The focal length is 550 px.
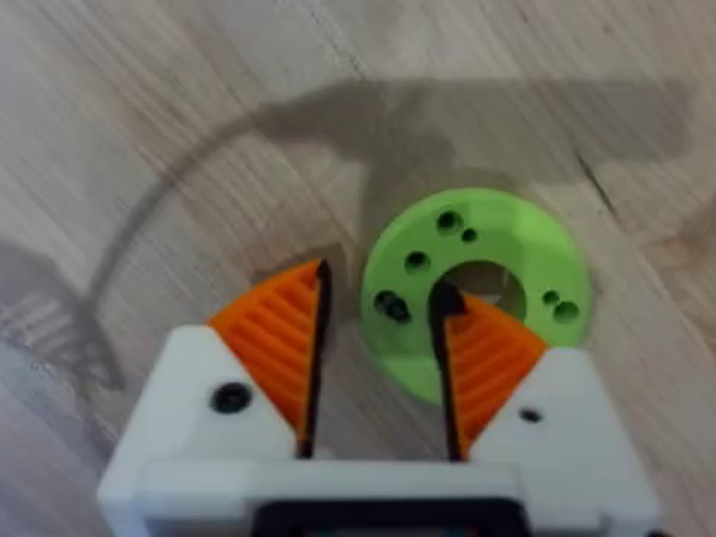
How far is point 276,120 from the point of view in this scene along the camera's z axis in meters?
0.21

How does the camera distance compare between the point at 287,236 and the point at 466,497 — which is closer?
the point at 466,497

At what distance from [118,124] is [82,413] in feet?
0.41

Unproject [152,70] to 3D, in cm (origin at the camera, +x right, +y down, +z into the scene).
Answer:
(-7.7, -7.5, 20.7)

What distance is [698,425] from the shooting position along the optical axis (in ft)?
0.78

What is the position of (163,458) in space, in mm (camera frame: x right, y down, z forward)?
(-42, 41, 119)

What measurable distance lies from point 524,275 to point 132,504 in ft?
0.49

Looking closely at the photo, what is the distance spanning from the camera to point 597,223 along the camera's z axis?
0.22 meters

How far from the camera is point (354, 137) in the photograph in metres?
0.21

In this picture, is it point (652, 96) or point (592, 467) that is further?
point (652, 96)

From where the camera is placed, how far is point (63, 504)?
25.5 cm

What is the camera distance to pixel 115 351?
0.772ft

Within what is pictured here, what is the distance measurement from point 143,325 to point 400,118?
136 mm

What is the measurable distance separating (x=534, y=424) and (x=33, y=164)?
0.674 ft

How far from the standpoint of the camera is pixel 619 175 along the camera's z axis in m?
0.21

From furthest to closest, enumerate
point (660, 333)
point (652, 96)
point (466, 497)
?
1. point (660, 333)
2. point (652, 96)
3. point (466, 497)

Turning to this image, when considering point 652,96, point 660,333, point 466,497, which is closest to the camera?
point 466,497

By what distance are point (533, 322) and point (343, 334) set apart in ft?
0.25

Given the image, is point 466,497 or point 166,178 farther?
point 166,178

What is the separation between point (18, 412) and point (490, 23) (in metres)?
0.25

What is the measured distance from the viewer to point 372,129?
0.689 ft

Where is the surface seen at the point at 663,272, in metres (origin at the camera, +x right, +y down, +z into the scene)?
(0.125, 0.002, 0.221)

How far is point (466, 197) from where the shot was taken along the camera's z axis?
0.20 metres
